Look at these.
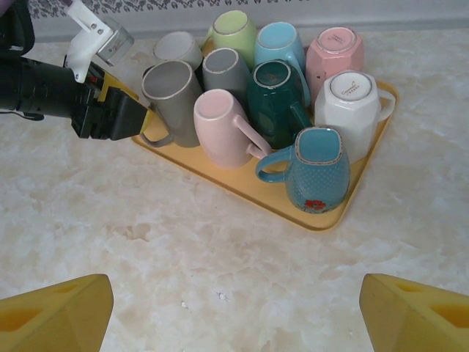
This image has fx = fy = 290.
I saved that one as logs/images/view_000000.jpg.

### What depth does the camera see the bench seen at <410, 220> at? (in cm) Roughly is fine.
About 36 cm.

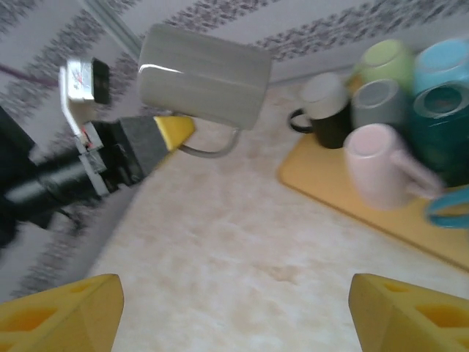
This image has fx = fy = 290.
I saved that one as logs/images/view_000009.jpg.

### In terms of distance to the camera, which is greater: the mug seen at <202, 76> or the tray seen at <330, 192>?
The tray.

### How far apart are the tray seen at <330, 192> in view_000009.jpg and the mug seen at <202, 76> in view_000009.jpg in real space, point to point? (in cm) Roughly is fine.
About 29 cm.

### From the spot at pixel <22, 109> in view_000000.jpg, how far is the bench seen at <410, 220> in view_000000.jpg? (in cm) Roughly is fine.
About 46 cm.

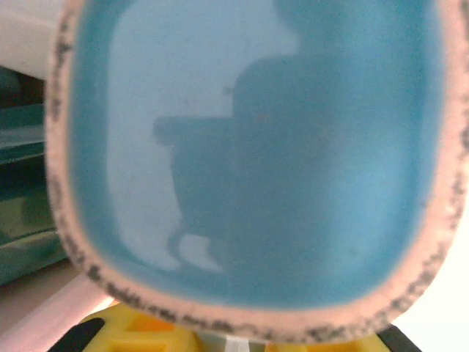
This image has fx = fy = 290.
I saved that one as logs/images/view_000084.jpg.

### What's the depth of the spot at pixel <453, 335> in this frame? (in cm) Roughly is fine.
About 13 cm.

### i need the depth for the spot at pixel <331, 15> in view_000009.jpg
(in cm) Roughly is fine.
About 55 cm.

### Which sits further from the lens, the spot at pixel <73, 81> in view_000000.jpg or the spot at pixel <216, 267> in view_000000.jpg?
The spot at pixel <216, 267> in view_000000.jpg.

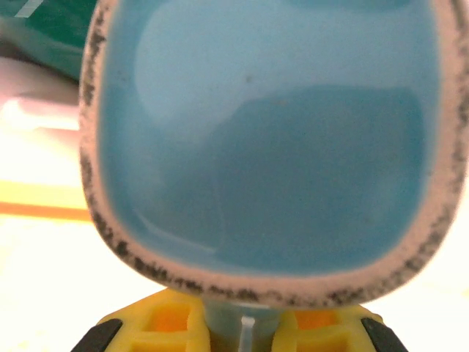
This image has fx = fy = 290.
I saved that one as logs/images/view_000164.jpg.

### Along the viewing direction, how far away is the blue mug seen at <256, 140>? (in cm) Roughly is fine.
About 6 cm.

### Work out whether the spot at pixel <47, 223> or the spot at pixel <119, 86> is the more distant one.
The spot at pixel <47, 223>.

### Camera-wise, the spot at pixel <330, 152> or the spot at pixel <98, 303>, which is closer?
The spot at pixel <330, 152>.

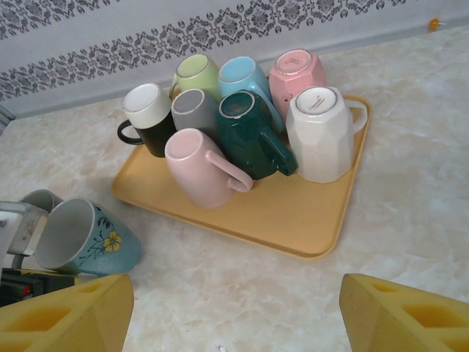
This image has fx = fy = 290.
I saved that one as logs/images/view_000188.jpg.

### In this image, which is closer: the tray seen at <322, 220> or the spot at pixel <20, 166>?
The tray seen at <322, 220>.

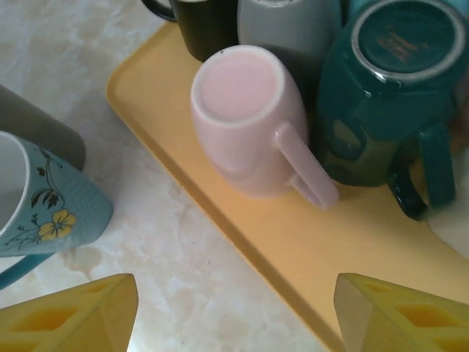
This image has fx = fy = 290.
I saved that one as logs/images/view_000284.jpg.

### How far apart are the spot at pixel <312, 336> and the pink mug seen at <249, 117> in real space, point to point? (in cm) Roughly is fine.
About 16 cm.

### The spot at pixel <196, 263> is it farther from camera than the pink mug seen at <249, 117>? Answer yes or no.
Yes.

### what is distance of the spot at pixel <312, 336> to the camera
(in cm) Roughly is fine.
About 20 cm.

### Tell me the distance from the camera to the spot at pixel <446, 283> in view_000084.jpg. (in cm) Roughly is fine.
About 13 cm.

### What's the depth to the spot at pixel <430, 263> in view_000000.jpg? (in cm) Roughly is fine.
About 33 cm.

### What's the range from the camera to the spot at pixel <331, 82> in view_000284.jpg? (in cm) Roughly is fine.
About 15 cm.

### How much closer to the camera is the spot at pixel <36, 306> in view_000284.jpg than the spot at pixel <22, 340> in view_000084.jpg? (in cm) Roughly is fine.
2 cm.

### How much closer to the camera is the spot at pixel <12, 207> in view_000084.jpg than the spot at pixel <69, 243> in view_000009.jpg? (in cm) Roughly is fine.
64 cm.

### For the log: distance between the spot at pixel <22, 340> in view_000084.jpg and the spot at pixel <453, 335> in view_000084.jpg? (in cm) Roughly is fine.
About 18 cm.

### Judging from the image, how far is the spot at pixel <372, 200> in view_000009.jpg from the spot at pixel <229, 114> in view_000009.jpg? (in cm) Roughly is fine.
About 24 cm.

